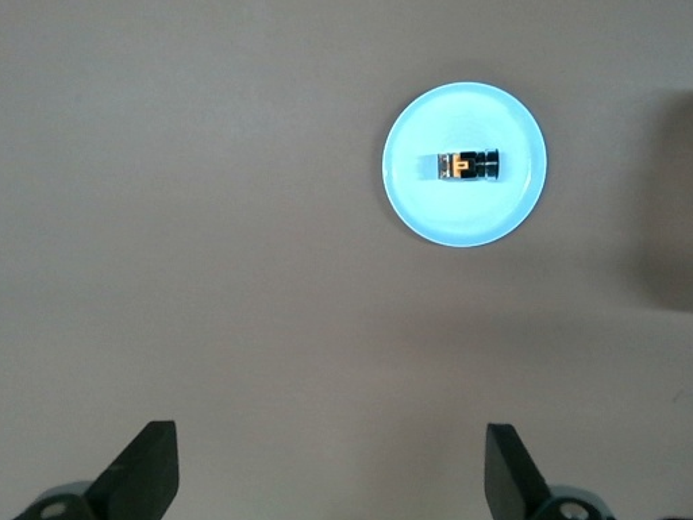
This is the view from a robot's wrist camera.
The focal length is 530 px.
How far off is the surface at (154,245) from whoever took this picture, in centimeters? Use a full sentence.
The surface at (154,245) sits 65.5 cm from the camera.
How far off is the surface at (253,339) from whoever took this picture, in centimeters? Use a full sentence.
The surface at (253,339) sits 66.6 cm from the camera.
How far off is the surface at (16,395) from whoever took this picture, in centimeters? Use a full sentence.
The surface at (16,395) sits 70.5 cm from the camera.
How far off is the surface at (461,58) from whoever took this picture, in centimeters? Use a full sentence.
The surface at (461,58) sits 58.9 cm from the camera.
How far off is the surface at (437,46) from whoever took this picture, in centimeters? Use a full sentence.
The surface at (437,46) sits 58.8 cm from the camera.
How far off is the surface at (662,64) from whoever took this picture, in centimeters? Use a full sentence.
The surface at (662,64) sits 57.1 cm from the camera.
